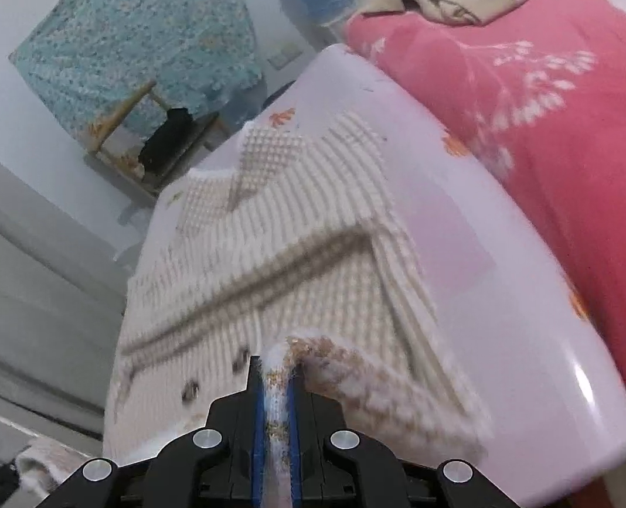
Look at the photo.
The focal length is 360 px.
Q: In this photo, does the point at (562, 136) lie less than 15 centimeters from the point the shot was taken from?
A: No
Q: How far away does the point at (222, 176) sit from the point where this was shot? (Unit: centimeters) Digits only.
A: 51.4
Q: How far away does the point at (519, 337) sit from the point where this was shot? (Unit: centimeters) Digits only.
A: 18.1
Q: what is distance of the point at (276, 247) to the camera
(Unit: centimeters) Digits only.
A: 31.7
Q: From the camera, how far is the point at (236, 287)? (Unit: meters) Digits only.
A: 0.326
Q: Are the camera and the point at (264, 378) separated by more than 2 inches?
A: Yes
